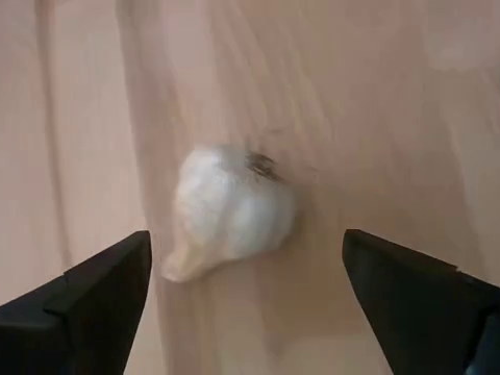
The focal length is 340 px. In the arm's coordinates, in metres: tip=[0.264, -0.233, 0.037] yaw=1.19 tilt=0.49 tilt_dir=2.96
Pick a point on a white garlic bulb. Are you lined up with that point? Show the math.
White garlic bulb: at (227, 213)
Where the gripper would land: (246, 248)
Offset right in the image ≈ -0.006 m
Offset up in the image ≈ 0.012 m
Image right, in the arm's axes = (cos(yaw), sin(yaw)) = (cos(1.19), sin(1.19)) = (0.372, 0.928)
Image up, in the arm's axes = (-sin(yaw), cos(yaw)) = (-0.928, 0.372)
Move = offset right × image right + offset up × image up = -0.006 × (0.372, 0.928) + 0.012 × (-0.928, 0.372) = (-0.013, -0.001) m
New position = tip + move = (0.264, -0.233) + (-0.013, -0.001) = (0.251, -0.234) m
Length of the move = √((-0.013)² + (-0.001)²) = 0.013 m
Lined up (within 0.02 m)? 0.013 < 0.02, so yes
